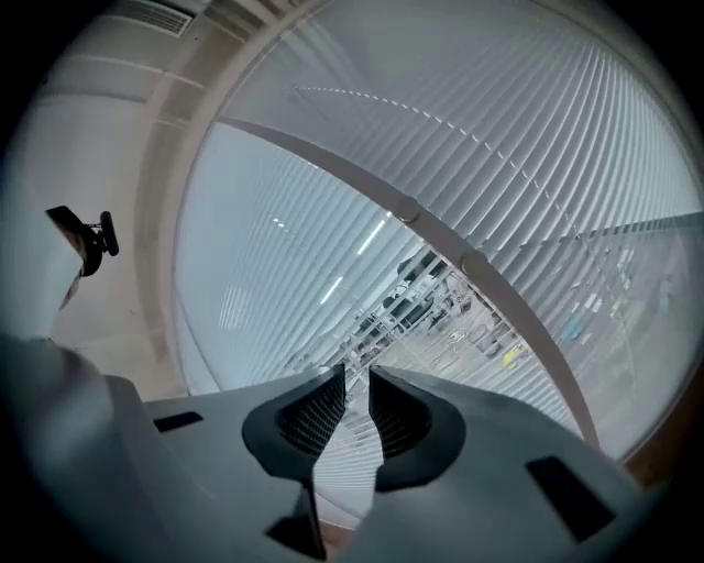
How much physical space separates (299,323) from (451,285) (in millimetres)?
263

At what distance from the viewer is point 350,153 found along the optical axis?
21.6 cm

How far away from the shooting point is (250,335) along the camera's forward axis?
0.392 meters

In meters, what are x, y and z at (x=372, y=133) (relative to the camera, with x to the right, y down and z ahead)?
(0.029, -0.219, 0.198)

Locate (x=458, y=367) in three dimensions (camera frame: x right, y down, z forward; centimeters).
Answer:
(14.6, 12.1, 19.3)

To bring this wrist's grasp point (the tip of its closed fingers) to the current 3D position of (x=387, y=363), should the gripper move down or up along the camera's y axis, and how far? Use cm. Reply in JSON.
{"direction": "down", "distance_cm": 7.4}

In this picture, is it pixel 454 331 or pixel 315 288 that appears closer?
pixel 454 331

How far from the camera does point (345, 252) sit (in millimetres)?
243

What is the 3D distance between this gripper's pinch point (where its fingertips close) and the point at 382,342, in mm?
146

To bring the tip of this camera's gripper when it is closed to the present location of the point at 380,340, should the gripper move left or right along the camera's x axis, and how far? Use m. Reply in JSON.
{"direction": "right", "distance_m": 0.047}

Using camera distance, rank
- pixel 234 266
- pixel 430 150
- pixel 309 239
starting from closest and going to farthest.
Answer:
pixel 430 150 → pixel 309 239 → pixel 234 266

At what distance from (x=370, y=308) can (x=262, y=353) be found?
1.082 feet

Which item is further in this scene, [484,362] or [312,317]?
[312,317]

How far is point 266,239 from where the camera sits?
315mm

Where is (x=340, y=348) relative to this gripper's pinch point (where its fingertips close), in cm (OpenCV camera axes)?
(-1.4, 6.1, 16.5)

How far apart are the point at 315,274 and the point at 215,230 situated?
0.428m

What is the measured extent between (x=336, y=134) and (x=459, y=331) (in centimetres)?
35.0

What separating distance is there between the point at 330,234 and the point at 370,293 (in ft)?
0.354

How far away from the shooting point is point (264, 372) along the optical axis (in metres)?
0.390

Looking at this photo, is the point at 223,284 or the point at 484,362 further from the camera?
the point at 223,284

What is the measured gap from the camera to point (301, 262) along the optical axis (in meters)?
0.283

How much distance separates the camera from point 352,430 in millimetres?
276

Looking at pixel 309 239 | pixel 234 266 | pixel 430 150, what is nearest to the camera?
pixel 430 150

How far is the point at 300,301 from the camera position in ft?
0.969

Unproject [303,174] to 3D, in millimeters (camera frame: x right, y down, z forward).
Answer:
(-88, -188, 257)

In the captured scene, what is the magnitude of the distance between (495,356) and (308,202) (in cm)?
36.4

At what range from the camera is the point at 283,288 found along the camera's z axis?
311mm
